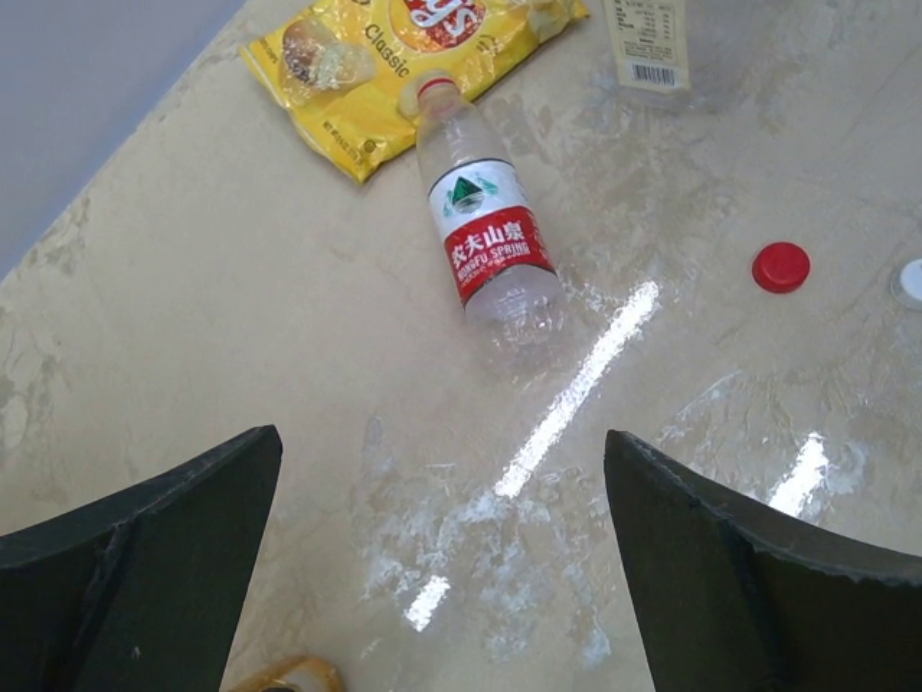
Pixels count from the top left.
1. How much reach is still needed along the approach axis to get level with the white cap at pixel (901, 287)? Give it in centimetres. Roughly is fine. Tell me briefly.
About 17 centimetres, forward only.
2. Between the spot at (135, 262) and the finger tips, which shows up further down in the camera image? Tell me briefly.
The finger tips are further down in the camera image.
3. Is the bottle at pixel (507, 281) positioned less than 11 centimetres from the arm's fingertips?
No.
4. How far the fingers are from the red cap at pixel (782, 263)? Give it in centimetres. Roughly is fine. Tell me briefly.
30 centimetres.
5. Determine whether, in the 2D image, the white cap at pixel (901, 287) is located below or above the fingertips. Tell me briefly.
In the 2D image, the white cap at pixel (901, 287) is above the fingertips.
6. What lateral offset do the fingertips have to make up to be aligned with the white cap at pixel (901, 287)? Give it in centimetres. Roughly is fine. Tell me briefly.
Roughly 27 centimetres to the right for the white cap at pixel (901, 287).
